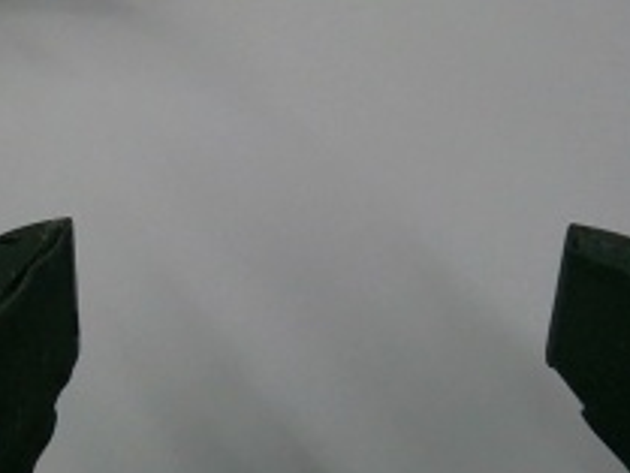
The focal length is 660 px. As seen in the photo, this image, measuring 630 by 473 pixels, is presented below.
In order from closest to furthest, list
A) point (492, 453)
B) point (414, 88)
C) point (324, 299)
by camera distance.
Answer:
point (492, 453) < point (324, 299) < point (414, 88)

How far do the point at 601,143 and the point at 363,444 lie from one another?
0.131m

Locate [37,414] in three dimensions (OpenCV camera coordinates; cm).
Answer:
(-3.4, 2.2, 7.9)

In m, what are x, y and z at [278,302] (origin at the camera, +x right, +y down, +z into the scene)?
(-0.010, 0.018, 0.178)

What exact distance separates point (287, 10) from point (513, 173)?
11.1 centimetres

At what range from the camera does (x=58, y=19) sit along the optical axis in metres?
0.249

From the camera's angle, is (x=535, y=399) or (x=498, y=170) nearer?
(x=535, y=399)

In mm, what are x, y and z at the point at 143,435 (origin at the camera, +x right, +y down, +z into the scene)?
(-41, 47, 154)

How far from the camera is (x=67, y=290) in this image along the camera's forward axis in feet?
0.289

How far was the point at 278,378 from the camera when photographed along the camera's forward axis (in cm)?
16.5

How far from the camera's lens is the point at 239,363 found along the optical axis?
0.167 m

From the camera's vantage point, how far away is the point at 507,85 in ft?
0.778

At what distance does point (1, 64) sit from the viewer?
0.231 m

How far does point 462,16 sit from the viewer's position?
0.856ft

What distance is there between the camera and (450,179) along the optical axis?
0.208 metres

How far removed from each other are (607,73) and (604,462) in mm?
145

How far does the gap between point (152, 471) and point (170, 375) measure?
24 mm

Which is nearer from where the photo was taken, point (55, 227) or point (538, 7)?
point (55, 227)

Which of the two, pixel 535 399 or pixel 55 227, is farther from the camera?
pixel 535 399

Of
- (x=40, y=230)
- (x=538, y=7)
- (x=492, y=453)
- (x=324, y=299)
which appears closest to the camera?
(x=40, y=230)

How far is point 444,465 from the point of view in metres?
0.155

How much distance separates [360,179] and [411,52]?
0.221 ft

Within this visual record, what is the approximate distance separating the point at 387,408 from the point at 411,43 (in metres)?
0.144
